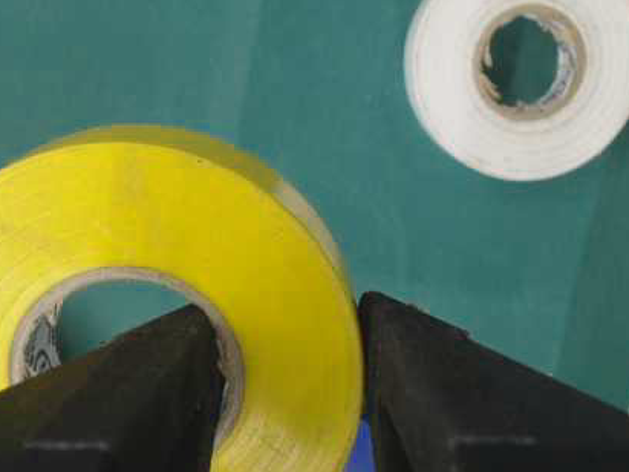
- Pick the farther one: the surface at column 204, row 46 or the surface at column 550, row 457.
A. the surface at column 204, row 46
B. the surface at column 550, row 457
- A
- For my depth test, please say which of the surface at column 504, row 227 and the surface at column 51, row 272 is the farther object.
A. the surface at column 51, row 272
B. the surface at column 504, row 227
- B
- Compare the depth of the surface at column 571, row 445 and the surface at column 351, row 216; which is closer to the camera?
A. the surface at column 351, row 216
B. the surface at column 571, row 445
- B
- What's the depth of the surface at column 394, row 245 in this frame?
A. 0.74m
B. 0.35m
- B
- Taking depth into account, what's the distance between the surface at column 504, row 227 and the surface at column 394, row 245? Roughly is fine.
- 0.04m
